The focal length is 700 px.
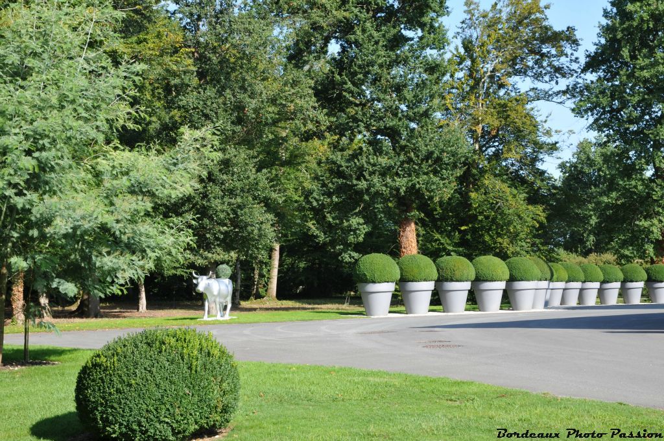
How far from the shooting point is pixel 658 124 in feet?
124

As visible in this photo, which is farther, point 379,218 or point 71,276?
point 379,218

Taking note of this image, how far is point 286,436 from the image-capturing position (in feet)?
21.7

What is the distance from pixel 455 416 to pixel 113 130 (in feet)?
30.4

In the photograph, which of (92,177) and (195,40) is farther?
(195,40)

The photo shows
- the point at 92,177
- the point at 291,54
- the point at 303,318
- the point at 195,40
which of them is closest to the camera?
the point at 92,177

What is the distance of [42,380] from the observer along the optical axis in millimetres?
10758

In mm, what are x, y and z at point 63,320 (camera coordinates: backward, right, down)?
(-26484, -10143, 3781)

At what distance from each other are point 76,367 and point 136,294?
39291 mm

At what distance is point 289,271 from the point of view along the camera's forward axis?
5053 cm

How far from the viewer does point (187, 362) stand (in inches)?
267

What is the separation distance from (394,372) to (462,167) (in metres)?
26.3

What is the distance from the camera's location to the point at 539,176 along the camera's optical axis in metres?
40.1

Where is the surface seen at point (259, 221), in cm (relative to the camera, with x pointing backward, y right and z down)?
(-2845, -293, 4)

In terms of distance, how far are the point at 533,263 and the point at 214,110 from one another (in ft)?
46.0

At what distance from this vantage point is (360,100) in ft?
109

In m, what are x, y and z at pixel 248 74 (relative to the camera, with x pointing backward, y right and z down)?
(-28.42, -3.37, -5.92)

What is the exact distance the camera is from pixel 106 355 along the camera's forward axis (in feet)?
22.7

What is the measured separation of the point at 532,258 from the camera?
28781 millimetres

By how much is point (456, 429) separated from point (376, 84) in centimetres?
2733

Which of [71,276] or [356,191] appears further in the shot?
[356,191]

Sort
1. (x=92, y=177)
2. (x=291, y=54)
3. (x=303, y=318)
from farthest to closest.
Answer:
(x=291, y=54), (x=303, y=318), (x=92, y=177)

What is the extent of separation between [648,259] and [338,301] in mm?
18401
